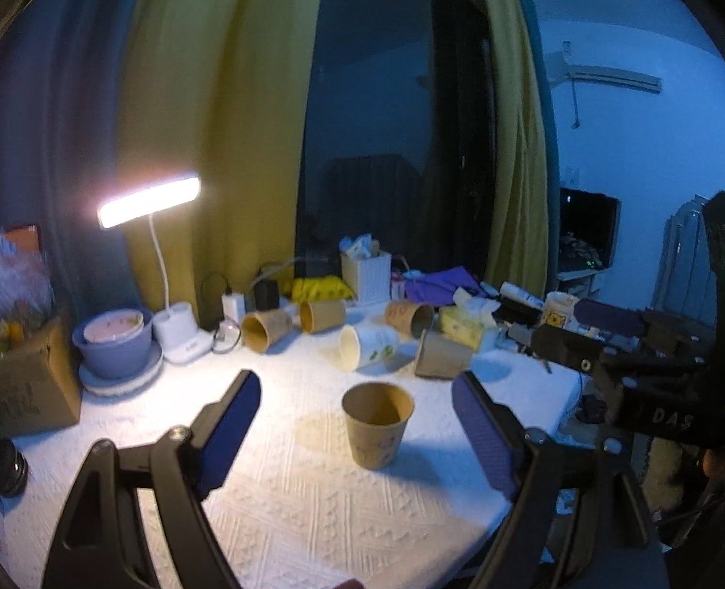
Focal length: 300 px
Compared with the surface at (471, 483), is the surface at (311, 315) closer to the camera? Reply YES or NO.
NO.
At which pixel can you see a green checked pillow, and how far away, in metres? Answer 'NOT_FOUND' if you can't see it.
NOT_FOUND
